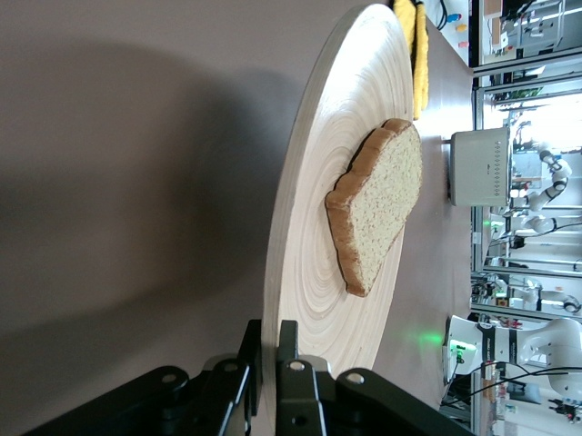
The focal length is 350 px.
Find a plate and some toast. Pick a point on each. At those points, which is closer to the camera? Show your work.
Plate: at (313, 236), depth ≈ 23.7 cm
Toast: at (377, 204), depth ≈ 28.1 cm
Comparison: 23.7 < 28.1
Closer: plate
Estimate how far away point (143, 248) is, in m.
0.223
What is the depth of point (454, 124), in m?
1.254
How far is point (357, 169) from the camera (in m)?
0.259
